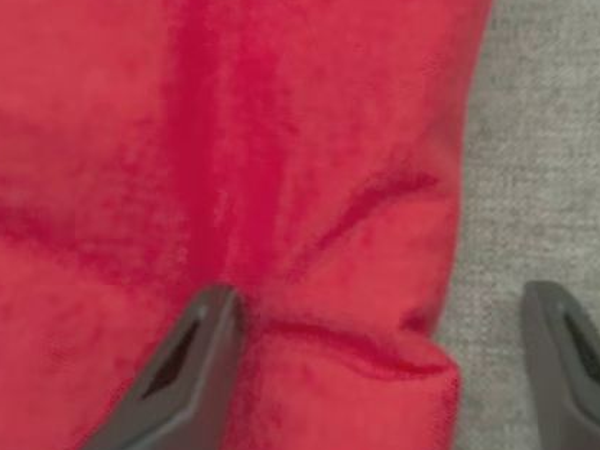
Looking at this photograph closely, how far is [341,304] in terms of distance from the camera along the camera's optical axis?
0.10m

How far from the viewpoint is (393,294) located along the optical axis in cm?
9.5

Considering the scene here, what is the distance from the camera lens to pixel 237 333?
0.324ft

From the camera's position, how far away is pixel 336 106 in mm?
102

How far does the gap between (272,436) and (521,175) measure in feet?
0.17

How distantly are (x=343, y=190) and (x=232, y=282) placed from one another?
0.02m

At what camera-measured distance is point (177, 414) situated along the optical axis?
8.2 centimetres

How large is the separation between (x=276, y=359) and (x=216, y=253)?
1.9cm

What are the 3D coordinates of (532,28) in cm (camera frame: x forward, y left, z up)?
(12.0, -4.0, 3.4)

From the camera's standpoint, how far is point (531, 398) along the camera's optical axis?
90 mm

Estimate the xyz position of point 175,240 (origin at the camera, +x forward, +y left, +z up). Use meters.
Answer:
(0.106, 0.018, -0.002)

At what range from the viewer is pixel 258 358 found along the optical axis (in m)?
0.10

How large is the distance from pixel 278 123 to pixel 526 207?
38mm

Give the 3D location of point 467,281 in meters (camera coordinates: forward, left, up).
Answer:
(0.099, -0.024, -0.008)

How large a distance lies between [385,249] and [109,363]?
4.1cm

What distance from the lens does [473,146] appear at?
4.33 inches

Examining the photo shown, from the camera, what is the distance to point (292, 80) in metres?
0.11
